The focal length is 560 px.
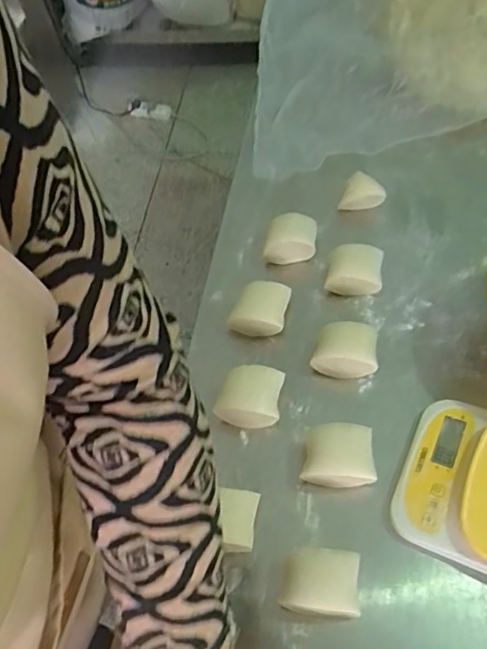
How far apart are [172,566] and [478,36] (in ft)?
2.609

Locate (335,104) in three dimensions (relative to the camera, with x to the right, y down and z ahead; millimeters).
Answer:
(129, -306, 807)

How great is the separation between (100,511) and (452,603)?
0.322m

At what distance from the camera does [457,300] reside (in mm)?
629

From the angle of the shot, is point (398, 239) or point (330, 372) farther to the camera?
point (398, 239)

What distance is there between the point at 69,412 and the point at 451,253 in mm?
509

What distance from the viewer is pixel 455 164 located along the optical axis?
744 millimetres

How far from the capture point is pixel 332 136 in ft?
2.650

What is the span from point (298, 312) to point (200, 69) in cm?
187.4

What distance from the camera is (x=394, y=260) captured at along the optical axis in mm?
671

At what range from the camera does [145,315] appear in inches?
11.58

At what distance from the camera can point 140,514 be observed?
305 mm

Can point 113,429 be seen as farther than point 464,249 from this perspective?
No

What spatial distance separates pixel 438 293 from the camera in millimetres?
631

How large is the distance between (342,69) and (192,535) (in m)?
0.706

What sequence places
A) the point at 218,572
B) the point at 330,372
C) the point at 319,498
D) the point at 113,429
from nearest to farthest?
1. the point at 113,429
2. the point at 218,572
3. the point at 319,498
4. the point at 330,372

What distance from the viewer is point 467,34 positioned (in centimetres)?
78.9

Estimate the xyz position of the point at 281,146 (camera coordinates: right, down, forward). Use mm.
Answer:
(53, -246, 798)

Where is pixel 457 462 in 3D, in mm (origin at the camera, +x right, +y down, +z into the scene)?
(202, 130, 509)

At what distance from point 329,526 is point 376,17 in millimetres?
786

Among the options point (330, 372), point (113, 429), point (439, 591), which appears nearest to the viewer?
point (113, 429)

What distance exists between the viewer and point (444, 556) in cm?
46.9
